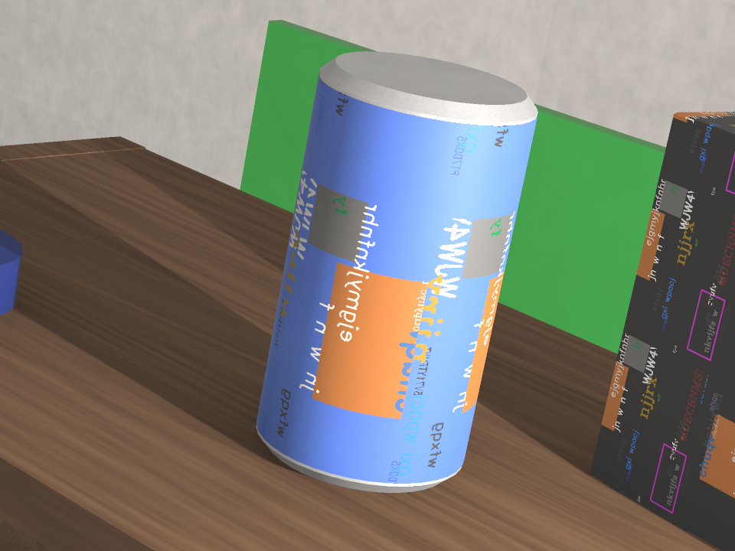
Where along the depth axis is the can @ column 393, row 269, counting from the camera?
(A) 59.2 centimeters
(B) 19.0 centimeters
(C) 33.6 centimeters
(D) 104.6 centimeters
A

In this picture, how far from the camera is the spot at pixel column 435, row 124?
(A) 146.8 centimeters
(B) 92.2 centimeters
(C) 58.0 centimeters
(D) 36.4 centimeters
C

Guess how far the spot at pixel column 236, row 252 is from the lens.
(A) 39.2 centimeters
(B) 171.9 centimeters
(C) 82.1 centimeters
C

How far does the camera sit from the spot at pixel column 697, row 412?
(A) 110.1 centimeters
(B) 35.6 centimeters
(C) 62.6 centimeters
C

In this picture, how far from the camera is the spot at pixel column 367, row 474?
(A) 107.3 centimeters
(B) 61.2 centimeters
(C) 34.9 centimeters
B

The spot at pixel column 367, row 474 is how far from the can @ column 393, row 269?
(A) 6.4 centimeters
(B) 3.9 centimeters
A

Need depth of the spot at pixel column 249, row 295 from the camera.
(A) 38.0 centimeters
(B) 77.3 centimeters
B

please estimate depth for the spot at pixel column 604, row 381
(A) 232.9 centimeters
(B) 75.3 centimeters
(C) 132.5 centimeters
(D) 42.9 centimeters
B

